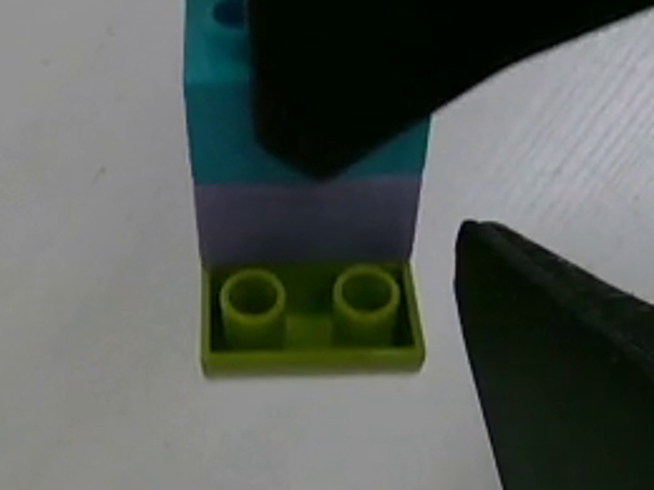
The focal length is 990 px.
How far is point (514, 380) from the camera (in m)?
0.124
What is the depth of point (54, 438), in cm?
39.2
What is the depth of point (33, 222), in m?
0.426
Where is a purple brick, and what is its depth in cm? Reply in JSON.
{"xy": [350, 217], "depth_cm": 13.4}
